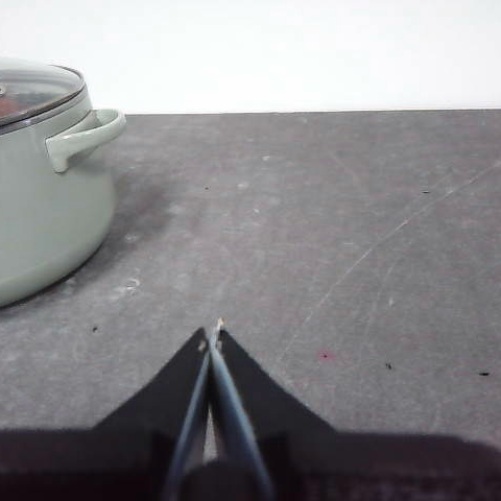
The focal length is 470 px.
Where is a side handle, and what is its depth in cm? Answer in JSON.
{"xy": [88, 140], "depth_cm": 32.2}
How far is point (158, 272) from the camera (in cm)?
38.9
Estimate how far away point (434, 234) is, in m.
0.409
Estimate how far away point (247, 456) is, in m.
0.081
